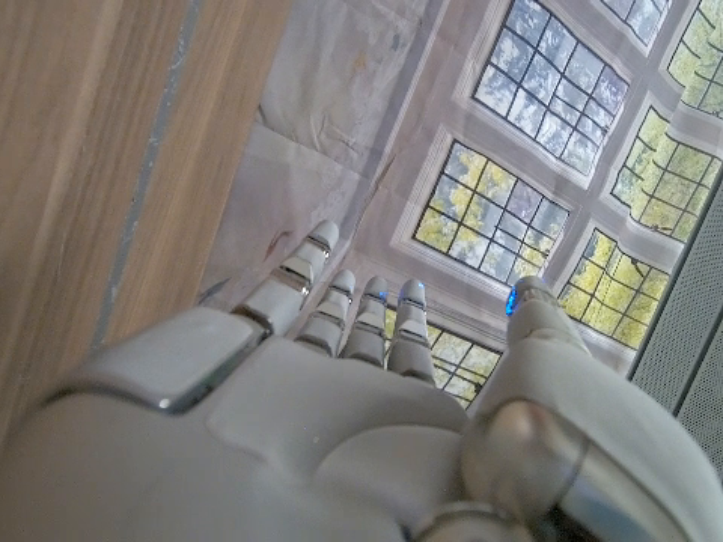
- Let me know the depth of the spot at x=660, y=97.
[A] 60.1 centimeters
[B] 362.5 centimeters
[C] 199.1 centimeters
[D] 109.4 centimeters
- A
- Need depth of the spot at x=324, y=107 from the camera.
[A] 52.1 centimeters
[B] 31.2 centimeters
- A
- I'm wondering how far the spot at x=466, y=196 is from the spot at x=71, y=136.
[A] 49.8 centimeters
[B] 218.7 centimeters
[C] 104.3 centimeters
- A
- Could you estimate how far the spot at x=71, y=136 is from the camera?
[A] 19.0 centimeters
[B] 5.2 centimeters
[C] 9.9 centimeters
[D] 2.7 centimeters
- A
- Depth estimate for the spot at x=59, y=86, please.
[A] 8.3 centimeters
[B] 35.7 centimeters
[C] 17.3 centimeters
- C
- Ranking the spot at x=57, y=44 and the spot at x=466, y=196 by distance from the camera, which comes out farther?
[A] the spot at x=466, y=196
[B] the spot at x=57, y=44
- A
